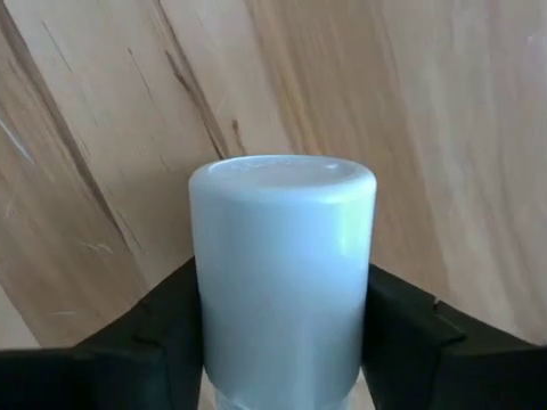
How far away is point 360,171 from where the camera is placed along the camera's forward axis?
3.23 inches

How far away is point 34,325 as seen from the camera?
109 millimetres

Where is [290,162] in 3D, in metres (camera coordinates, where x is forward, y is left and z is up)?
(0.091, -0.004, 0.010)

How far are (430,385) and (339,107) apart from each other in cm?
6.5

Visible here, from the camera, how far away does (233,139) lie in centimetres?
9.7

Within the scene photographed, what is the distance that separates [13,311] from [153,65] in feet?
0.28

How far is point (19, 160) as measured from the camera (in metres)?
0.10

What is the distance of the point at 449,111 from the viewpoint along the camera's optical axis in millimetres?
99

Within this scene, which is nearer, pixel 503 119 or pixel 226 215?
pixel 226 215

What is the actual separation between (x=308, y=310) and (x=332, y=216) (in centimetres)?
1.9

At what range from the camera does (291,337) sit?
0.246ft

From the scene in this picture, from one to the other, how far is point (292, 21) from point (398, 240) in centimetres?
6.6

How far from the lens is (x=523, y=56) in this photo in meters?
0.10

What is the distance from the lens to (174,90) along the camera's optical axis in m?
0.09

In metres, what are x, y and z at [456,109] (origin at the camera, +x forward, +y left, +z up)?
(0.099, -0.047, 0.025)

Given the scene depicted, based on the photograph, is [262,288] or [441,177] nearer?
[262,288]
